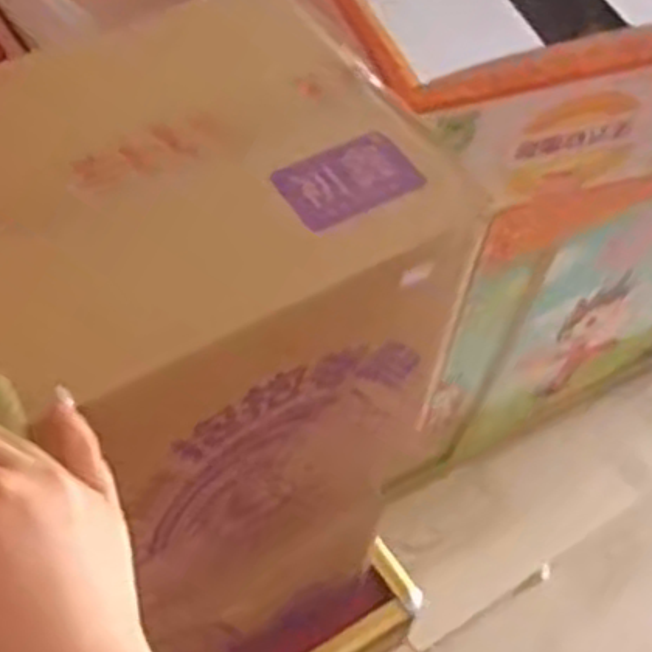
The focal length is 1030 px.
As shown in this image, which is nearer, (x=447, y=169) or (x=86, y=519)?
(x=86, y=519)

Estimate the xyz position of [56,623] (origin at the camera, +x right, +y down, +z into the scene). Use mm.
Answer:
(-94, 104, 357)

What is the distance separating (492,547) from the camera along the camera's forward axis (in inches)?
63.91

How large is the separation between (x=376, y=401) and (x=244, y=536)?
126 millimetres

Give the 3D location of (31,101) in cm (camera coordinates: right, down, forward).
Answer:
(-15.7, -12.0, 55.0)

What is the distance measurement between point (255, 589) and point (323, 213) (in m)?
0.316

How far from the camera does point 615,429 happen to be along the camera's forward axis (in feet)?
5.723

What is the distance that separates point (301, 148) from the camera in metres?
0.544

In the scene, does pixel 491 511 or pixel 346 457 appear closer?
pixel 346 457

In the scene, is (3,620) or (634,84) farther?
(634,84)

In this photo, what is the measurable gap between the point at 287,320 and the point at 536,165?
1.919 ft

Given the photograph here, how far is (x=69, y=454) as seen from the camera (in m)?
0.411

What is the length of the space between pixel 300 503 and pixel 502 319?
71.2 centimetres

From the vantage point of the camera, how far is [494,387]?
4.954 feet

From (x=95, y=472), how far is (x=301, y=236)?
0.544 feet

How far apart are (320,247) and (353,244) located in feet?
0.054

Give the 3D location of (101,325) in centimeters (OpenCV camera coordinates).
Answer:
(-10.5, 0.0, 47.9)

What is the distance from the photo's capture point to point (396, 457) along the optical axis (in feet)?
2.325

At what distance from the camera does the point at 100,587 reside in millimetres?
367

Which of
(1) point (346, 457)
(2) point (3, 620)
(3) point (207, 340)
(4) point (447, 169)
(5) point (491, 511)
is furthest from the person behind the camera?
(5) point (491, 511)

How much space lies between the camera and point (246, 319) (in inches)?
19.22

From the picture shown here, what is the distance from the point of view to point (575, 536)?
1632 mm

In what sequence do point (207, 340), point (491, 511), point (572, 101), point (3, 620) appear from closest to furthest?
point (3, 620) → point (207, 340) → point (572, 101) → point (491, 511)
